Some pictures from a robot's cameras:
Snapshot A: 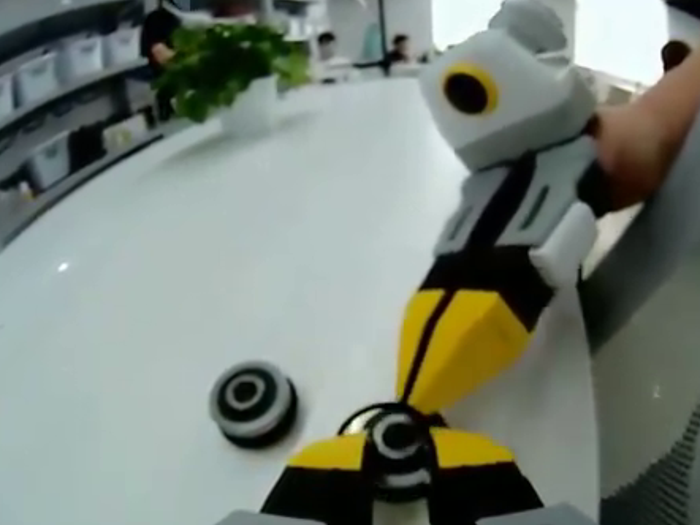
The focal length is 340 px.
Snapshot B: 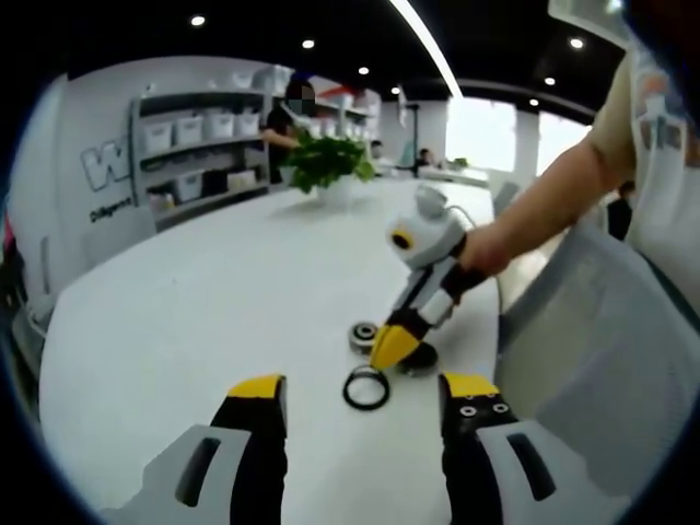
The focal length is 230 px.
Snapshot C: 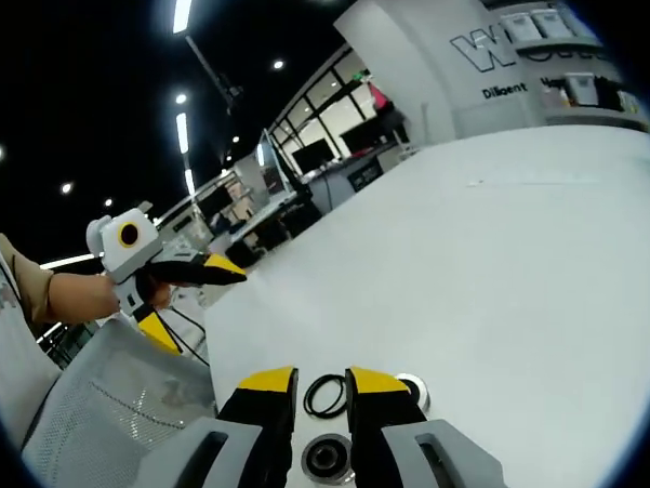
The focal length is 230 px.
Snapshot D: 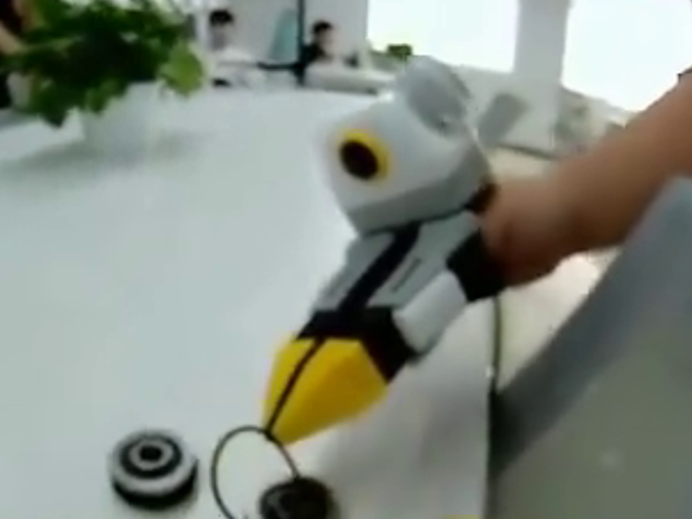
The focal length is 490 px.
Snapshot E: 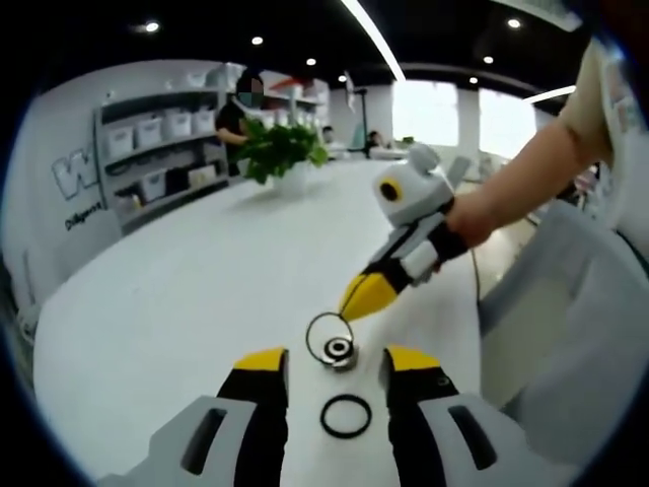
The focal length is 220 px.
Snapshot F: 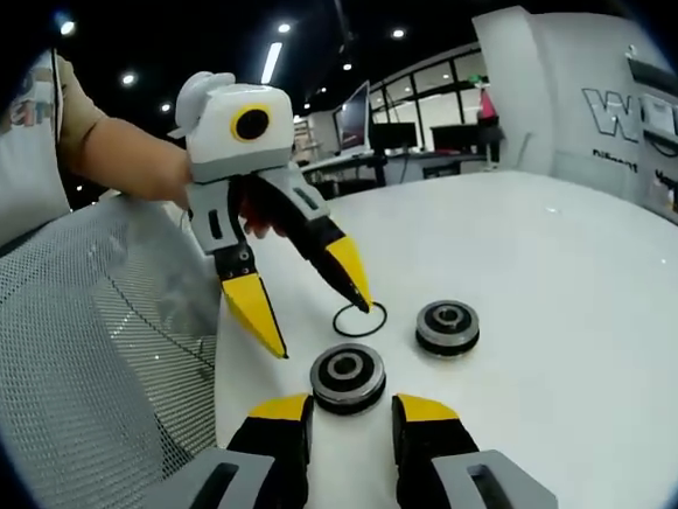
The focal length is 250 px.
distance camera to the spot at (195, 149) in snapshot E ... 208.3 centimeters
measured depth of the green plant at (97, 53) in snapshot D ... 64.6 centimeters
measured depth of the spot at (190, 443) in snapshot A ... 14.3 centimeters
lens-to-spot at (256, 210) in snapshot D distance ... 56.9 centimeters
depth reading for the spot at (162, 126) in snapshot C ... 217.4 centimeters
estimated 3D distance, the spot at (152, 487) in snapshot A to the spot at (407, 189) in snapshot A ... 33.8 centimeters
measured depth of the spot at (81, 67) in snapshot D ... 65.3 centimeters
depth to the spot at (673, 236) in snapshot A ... 12.8 centimeters
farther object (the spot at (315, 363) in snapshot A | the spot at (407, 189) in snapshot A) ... The spot at (407, 189) in snapshot A
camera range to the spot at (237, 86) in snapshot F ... 13.6 centimeters
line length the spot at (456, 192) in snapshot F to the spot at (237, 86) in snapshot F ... 55.3 centimeters
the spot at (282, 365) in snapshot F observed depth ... 15.6 centimeters
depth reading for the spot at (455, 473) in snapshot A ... 7.5 centimeters
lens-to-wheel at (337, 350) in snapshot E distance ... 20.0 centimeters
